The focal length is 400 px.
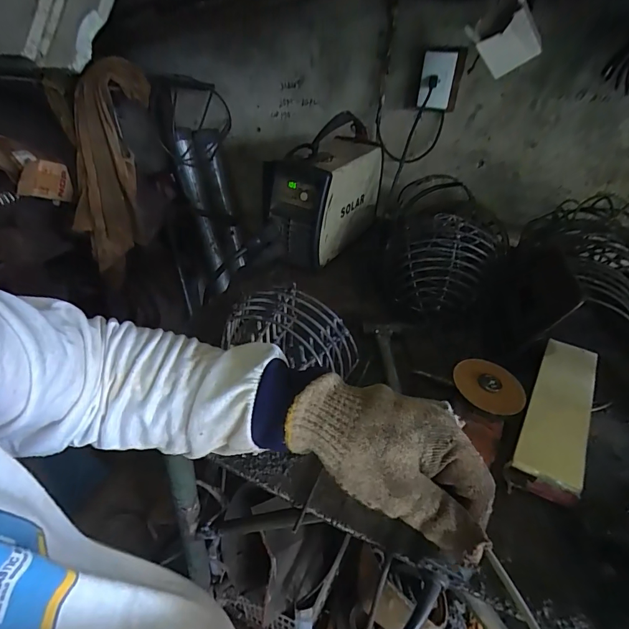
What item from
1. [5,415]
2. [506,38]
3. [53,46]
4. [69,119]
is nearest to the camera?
[5,415]

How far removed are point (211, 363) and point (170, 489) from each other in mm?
560

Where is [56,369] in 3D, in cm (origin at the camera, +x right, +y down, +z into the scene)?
(-17.1, 3.7, 26.5)

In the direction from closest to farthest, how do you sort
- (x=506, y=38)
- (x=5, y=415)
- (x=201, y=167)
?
(x=5, y=415) → (x=506, y=38) → (x=201, y=167)

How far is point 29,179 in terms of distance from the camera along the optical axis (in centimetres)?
101.1

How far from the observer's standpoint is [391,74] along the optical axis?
3.285ft

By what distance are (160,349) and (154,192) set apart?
3.855ft

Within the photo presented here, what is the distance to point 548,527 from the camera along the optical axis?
1.566ft

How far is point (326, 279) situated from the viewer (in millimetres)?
894

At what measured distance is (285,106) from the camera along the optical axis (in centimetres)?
118.7

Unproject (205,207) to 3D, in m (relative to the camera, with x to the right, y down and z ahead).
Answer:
(-0.373, -0.365, 1.365)

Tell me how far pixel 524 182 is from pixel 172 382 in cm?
101.9

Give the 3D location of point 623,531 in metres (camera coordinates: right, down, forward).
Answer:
(0.307, 0.215, 0.397)

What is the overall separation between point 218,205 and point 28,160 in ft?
1.729

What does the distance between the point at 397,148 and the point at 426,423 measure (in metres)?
1.089

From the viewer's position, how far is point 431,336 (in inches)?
29.90

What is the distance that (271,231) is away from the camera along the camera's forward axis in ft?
2.796

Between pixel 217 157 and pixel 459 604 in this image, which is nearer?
pixel 459 604

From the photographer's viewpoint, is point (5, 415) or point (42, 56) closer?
point (5, 415)

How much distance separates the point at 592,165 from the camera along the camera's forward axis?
93.1cm

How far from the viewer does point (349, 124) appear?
93.6cm

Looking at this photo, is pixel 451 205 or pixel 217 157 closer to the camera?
pixel 451 205

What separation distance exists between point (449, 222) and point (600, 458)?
1.525 feet
